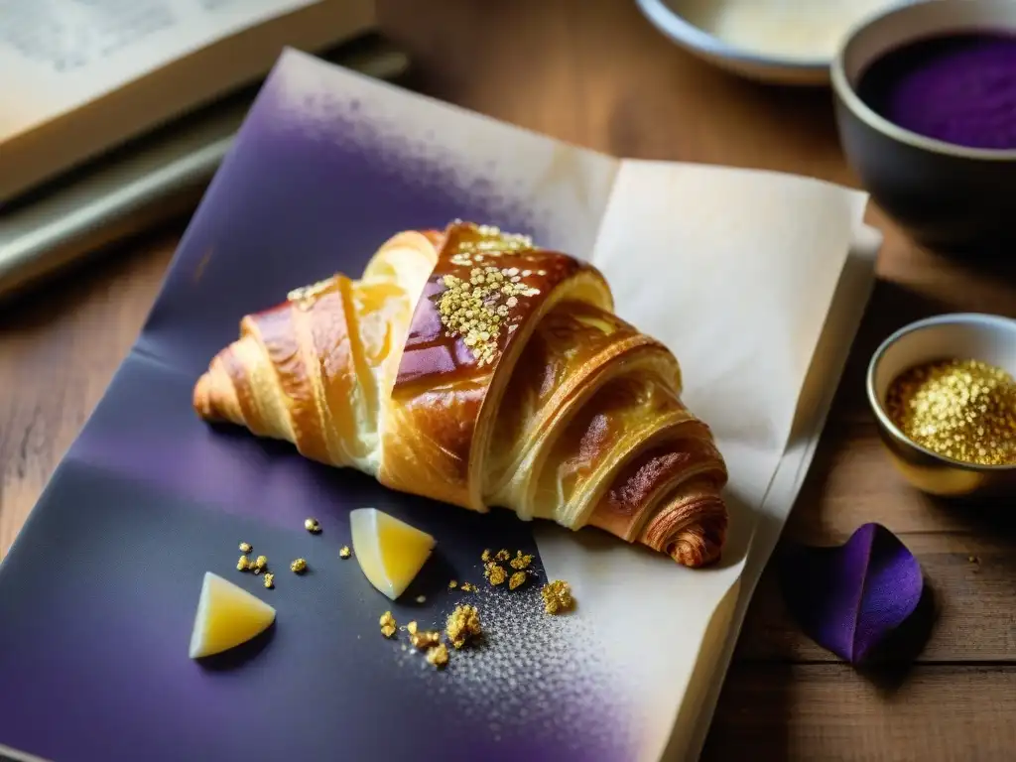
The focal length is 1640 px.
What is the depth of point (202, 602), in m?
0.421
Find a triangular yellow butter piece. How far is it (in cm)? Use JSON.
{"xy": [388, 550], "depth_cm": 42.7}
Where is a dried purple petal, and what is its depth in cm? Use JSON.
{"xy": [851, 590], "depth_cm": 41.6}
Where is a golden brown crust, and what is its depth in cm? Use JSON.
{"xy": [482, 390], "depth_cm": 41.7}
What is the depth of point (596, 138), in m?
0.545
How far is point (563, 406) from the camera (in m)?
0.418
